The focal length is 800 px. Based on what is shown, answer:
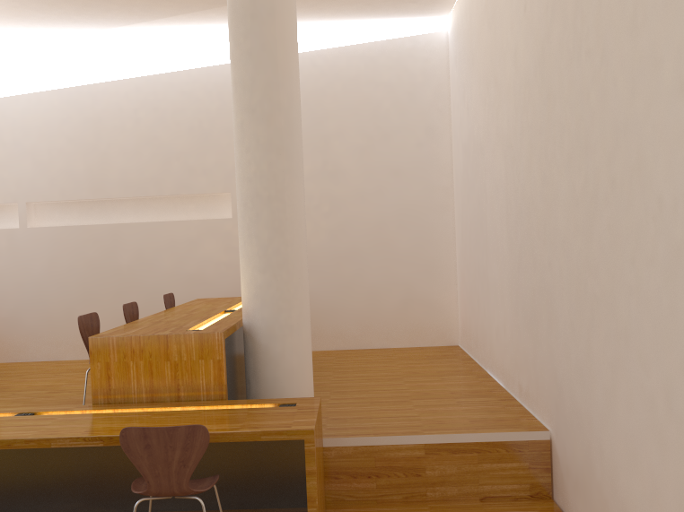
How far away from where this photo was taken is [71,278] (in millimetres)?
8049

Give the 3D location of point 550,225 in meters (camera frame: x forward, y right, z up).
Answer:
(4.21, 1.09, 0.16)

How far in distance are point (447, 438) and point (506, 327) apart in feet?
4.54

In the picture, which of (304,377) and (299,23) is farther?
(299,23)

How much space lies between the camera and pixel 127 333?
451 centimetres

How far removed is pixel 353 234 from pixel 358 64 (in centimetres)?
169

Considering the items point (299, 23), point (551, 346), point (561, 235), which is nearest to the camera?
point (561, 235)

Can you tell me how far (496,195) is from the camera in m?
5.70

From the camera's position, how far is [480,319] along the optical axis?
21.7ft

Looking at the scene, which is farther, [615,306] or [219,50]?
[219,50]

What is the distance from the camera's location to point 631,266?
303cm

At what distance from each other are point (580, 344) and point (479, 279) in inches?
113

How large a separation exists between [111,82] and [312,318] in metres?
3.14

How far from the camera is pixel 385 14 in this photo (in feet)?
25.1

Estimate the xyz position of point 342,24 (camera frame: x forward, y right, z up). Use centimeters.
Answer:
(794, 0, 228)

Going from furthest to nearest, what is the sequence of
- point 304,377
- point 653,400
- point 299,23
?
point 299,23 > point 304,377 > point 653,400

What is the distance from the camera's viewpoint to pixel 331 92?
799cm

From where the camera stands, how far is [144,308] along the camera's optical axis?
8.04 metres

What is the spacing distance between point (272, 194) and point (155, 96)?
148 inches

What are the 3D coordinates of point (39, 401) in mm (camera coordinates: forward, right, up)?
(5804, -2245, -1080)

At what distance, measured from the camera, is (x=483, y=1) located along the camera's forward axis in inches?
234

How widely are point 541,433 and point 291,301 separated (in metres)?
1.63

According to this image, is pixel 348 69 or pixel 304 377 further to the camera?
pixel 348 69
